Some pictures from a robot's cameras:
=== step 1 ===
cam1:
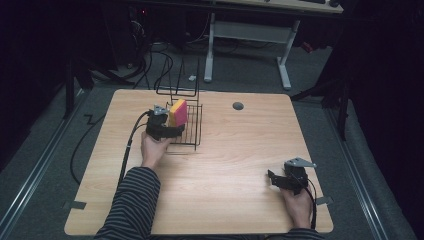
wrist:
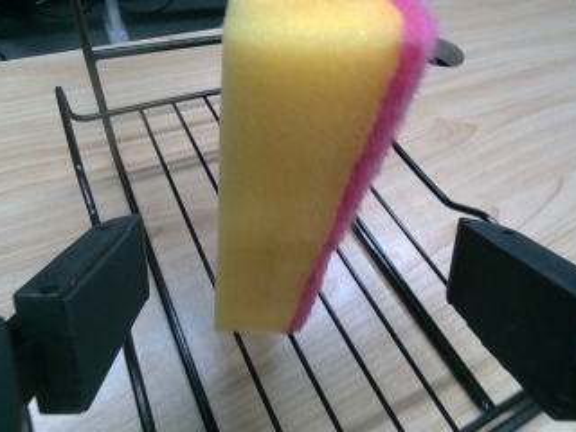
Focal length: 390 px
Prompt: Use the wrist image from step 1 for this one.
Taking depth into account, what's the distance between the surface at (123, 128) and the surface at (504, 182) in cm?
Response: around 24.2cm

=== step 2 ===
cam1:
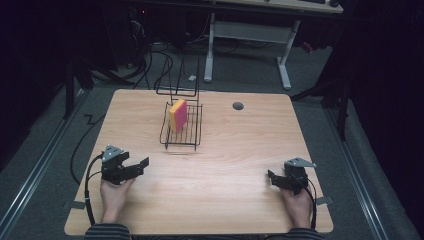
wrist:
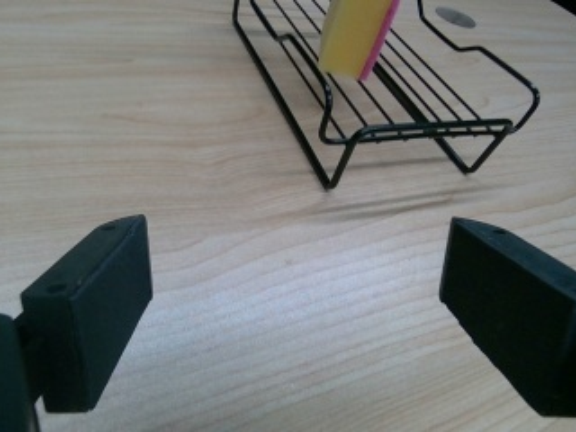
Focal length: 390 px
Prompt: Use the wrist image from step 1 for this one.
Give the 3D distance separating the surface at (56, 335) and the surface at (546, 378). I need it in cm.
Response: around 8.5cm

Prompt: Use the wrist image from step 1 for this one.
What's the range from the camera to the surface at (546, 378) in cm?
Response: around 7.3cm

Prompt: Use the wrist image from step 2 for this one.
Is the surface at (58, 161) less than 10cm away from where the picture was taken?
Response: no

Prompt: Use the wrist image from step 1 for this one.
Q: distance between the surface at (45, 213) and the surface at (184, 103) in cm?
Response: around 11.3cm

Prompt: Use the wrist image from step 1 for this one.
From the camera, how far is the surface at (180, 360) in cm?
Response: around 16.0cm

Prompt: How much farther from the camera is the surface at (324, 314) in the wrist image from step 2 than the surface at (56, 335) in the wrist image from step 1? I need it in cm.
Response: 11.2cm

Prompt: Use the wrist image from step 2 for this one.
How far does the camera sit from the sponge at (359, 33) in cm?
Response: around 21.6cm

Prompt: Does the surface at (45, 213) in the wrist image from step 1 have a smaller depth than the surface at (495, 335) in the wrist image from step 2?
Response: no

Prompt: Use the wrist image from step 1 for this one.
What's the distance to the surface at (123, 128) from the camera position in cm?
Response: around 23.3cm

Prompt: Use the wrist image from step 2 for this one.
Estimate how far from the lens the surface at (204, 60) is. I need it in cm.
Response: around 27.6cm

